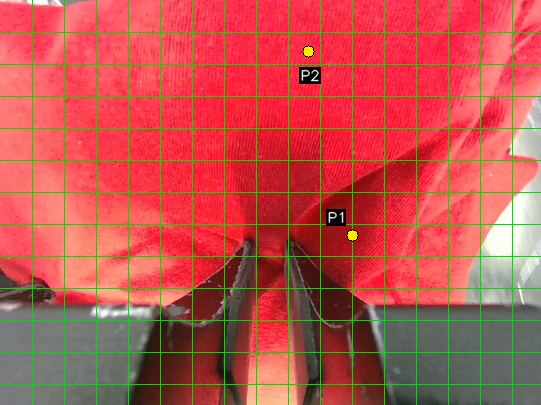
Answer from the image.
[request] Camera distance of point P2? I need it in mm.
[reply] 105
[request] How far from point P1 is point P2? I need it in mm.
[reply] 67
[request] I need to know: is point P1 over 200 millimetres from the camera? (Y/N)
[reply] N
